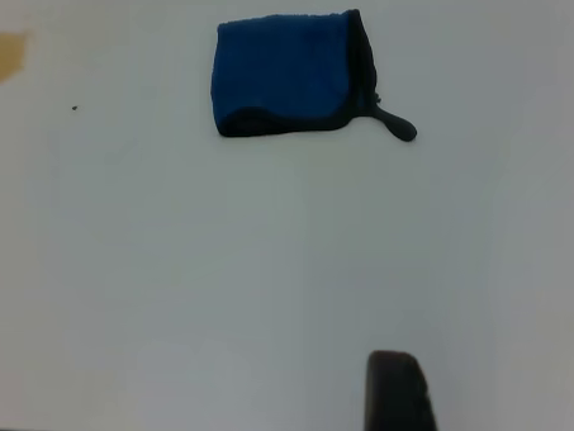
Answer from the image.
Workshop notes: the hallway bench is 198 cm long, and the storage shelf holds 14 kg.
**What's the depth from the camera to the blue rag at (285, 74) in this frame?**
23.2 in

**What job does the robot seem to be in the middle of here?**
Possibly handling or folding a cloth

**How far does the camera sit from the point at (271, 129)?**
22.6 in

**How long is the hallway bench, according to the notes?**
The hallway bench is 198 cm long.

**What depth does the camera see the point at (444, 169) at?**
22.1 in

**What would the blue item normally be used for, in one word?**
Cleaning

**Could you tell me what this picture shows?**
A folded blue cloth with dark edging and a small dark tab lies on a pale, smooth surface, with a blurry dark shape at the bottom edge.

